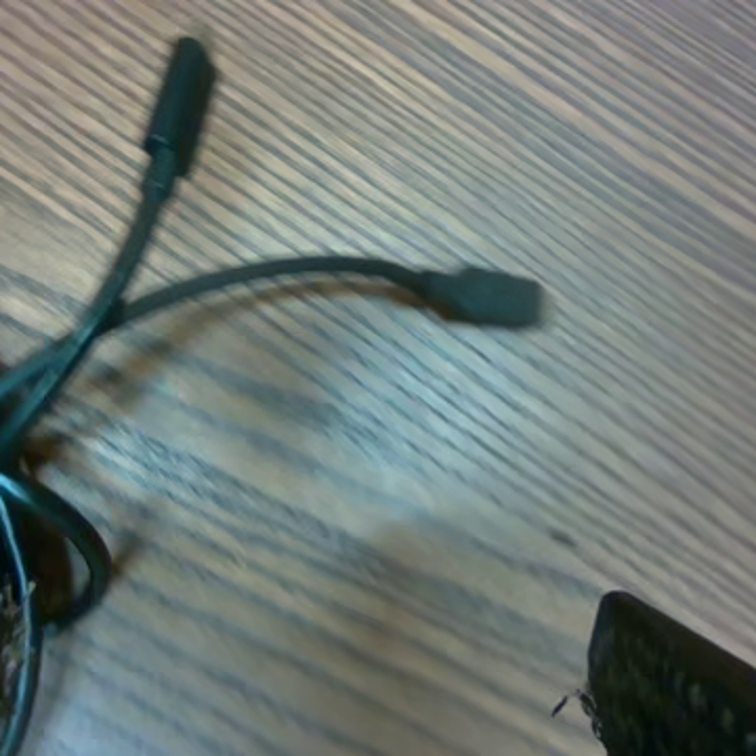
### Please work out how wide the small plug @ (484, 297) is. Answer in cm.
Best guess: 1.3 cm.

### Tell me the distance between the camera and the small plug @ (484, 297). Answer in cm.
The depth is 16.9 cm.

